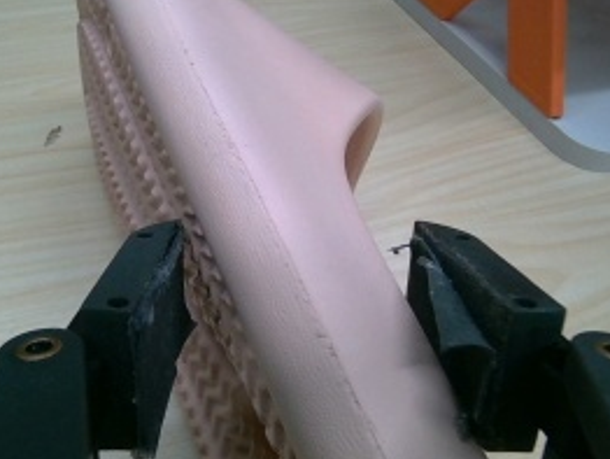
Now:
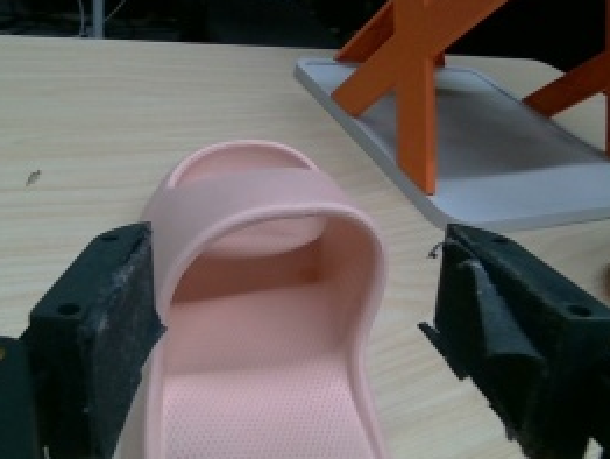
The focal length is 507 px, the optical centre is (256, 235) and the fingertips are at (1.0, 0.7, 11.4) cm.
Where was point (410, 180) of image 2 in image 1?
[527, 100]
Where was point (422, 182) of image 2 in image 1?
[545, 102]
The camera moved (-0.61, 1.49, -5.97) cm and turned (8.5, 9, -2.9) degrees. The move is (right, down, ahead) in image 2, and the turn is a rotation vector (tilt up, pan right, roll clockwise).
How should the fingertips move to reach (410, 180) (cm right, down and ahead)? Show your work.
Match in image 1: (527, 100)
Lens distortion: small
Corrected for the turn = (527, 100) rotated by (-8.5, -9, 2.9) degrees = (431, 195)
Shift in x = 431 - 410 = 21 px
Pixels from centre = 431 - 256 = 175 px
Depth = (focal length × move right - pixels from centre × move ahead) / shift = (507 × (-0.61) - 175 × (-5.97)) / 21 = (-309.27 - (-1044.75)) / 21 = 735.48 / 21 = 35.0 cm
Right of the camera = (x - centre x) × depth / focal length = (410 - 256) × 35.0 / 507 = 10.6 cm
Down from the camera = (y - centre y) × depth / focal length = (180 - 235) × 35.0 / 507 = -3.8 cm
From the fingertips = (right, down, depth) - fingertips = (10.6, -3.8, 35.0) - (1.0, 0.7, 11.4) = (9.6, -4.5, 23.6) cm
Between the fingers? no
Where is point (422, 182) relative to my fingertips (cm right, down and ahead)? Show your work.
Match in image 1: (545, 102)
Lens distortion: small
Corrected for the turn = (545, 102) rotated by (-8.5, -9, 2.9) degrees = (446, 198)
Shift in x = 446 - 422 = 24 px
Pixels from centre = 446 - 256 = 190 px
Depth = (focal length × move right - pixels from centre × move ahead) / shift = (507 × (-0.61) - 190 × (-5.97)) / 24 = (-309.27 - (-1134.3)) / 24 = 825.03 / 24 = 34.4 cm
Right of the camera = (x - centre x) × depth / focal length = (422 - 256) × 34.4 / 507 = 11.3 cm
Down from the camera = (y - centre y) × depth / focal length = (182 - 235) × 34.4 / 507 = -3.6 cm
From the fingertips = (right, down, depth) - fingertips = (11.3, -3.6, 34.4) - (1.0, 0.7, 11.4) = (10.3, -4.3, 23.0) cm
Between the fingers? no
